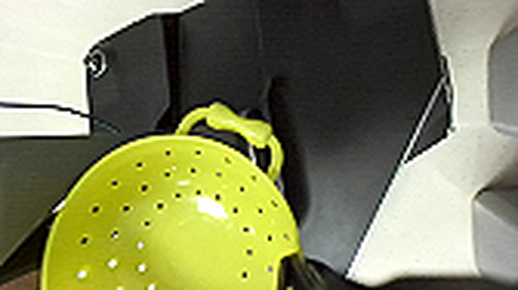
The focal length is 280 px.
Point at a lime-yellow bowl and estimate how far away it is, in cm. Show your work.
Location: (171, 223)
Endpoints: (69, 195), (282, 195)
Size in pixels = 282 - 69 = 213 px
True size: about 11.9 cm
Distance = focal length * true size / size in pixels = 280 * 11.9 / 213 = 15.6 cm
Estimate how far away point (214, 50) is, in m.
0.516
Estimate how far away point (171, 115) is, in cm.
50.5
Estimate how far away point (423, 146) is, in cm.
42.2
